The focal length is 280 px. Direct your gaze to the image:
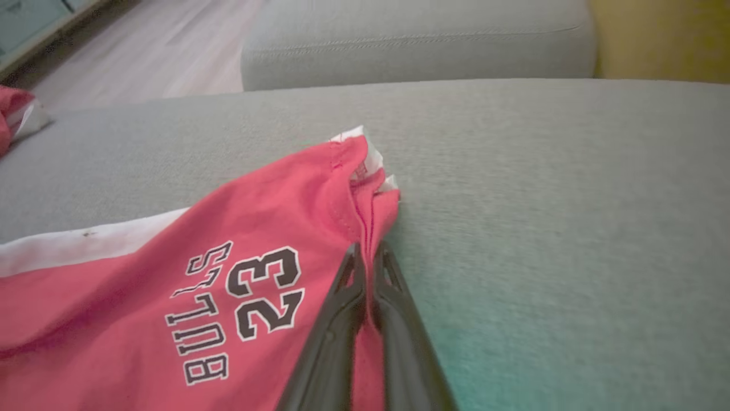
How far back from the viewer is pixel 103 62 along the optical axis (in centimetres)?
149.5

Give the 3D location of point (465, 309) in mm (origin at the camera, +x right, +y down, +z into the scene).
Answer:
(49, 40, 137)

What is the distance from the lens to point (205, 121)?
27.7cm

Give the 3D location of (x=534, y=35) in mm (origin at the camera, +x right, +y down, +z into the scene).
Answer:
(222, -255, 360)

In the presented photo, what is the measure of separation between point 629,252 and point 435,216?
10.1 cm

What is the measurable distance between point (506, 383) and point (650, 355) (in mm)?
65

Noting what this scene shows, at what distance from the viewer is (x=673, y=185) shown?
160 mm

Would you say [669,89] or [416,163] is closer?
[416,163]

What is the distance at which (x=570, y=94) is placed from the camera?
0.726ft

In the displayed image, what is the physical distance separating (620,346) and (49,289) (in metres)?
0.281

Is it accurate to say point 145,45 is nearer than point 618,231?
No

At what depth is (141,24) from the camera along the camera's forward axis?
1.737 metres

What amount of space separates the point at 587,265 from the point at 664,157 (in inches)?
4.25

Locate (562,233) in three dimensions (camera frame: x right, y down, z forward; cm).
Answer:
(10.7, 0.2, 15.2)

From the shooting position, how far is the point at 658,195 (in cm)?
15.7

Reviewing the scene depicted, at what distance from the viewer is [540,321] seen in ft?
0.425

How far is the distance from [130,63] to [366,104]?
6.016 ft

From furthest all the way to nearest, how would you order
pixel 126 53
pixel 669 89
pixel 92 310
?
pixel 126 53 > pixel 669 89 > pixel 92 310

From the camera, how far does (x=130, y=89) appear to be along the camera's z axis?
1.229 metres

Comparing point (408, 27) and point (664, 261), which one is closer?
point (664, 261)

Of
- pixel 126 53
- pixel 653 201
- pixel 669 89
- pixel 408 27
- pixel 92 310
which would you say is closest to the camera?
pixel 92 310

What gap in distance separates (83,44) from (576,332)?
2875mm

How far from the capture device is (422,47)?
390 millimetres
